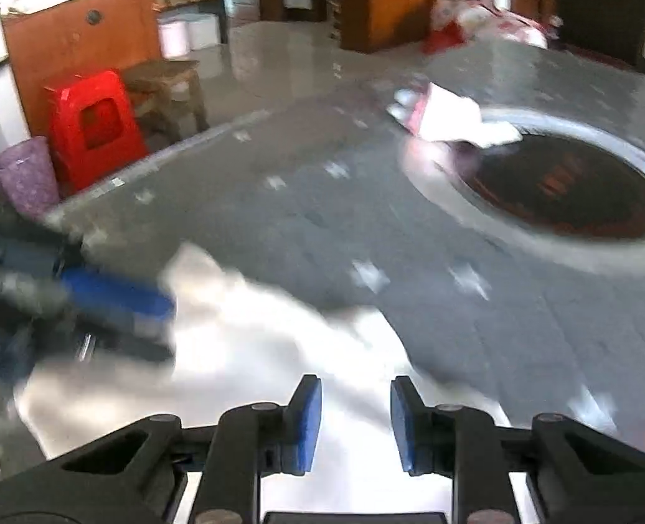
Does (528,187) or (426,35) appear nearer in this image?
(528,187)

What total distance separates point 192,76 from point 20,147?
81.8 centimetres

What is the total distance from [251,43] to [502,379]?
4.11 meters

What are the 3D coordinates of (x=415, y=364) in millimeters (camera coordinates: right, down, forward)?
(51, 57, 248)

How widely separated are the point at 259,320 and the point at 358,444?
0.09 meters

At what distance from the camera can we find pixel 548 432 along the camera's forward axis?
0.245ft

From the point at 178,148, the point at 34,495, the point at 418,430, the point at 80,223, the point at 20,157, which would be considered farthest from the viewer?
the point at 20,157

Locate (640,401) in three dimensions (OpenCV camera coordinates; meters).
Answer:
(0.180, 0.080, 0.210)

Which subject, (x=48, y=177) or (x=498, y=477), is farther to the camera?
(x=48, y=177)

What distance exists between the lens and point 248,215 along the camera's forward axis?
14.70 inches

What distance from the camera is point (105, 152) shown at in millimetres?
1684

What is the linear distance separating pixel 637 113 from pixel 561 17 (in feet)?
13.02

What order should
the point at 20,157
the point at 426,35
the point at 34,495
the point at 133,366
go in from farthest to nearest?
the point at 426,35 > the point at 20,157 > the point at 133,366 > the point at 34,495

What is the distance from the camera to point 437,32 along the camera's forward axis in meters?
3.17

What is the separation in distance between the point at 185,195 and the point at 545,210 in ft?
1.05

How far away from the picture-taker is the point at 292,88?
2.66m

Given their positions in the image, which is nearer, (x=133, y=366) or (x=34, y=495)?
(x=34, y=495)

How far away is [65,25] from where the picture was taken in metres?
1.58

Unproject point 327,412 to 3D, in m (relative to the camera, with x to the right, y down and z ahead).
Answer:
(0.002, 0.066, 0.198)

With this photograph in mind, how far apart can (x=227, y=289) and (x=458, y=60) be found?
26.48 inches

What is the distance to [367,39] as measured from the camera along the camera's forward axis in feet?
10.31

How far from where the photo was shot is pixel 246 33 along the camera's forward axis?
4.09 m

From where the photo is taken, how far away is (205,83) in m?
2.91
